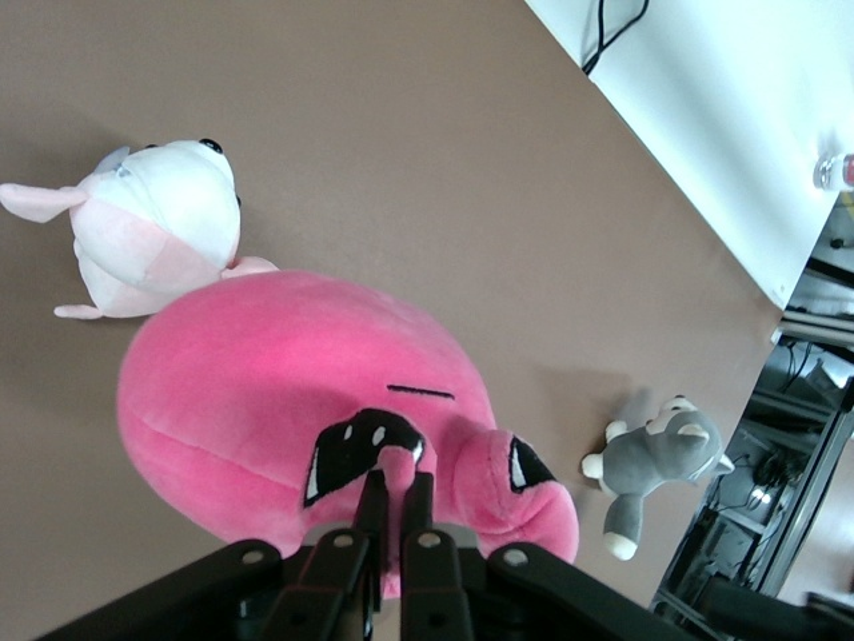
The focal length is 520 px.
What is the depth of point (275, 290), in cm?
22.2
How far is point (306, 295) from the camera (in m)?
0.220
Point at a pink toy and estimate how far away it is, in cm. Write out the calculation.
Location: (283, 383)
Opposite edges: (117, 410), (492, 417)
Size in the image = √((492 - 117)² + (417 - 410)²) = 375 px
Actual size ≈ 14.9 cm
Depth = focal length × actual size / size in the image = 520 × 14.9 / 375 = 20.7 cm
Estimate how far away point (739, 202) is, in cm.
93.7
